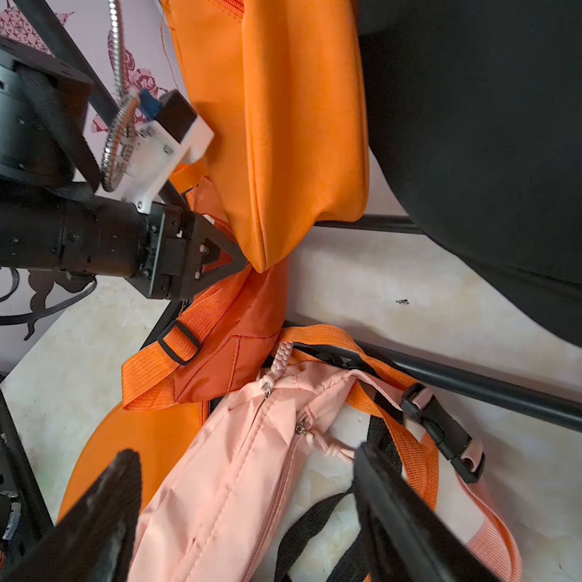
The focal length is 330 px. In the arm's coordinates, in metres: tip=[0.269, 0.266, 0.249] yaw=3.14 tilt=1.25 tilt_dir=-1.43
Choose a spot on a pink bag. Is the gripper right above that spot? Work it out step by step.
Pink bag: at (236, 484)
Spot straight below the gripper: (372, 557)
Error right in the image ≈ -0.081 m
Error up in the image ≈ 0.038 m
Image right, in the arm's axes = (cos(yaw), sin(yaw)) = (cos(3.14), sin(3.14)) = (-1.000, 0.002)
Image up, in the arm's axes = (-sin(yaw), cos(yaw)) = (-0.002, -1.000)
Move = error right × image right + error up × image up = -0.081 × (-1.000, 0.002) + 0.038 × (-0.002, -1.000) = (0.081, -0.038) m
Target = tip + move = (0.269, 0.266) + (0.081, -0.038) = (0.350, 0.228) m
Distance to move = √(0.081² + (-0.038)²) = 0.089 m
Lined up (within 0.02 m)? 0.089 ≥ 0.02, so no
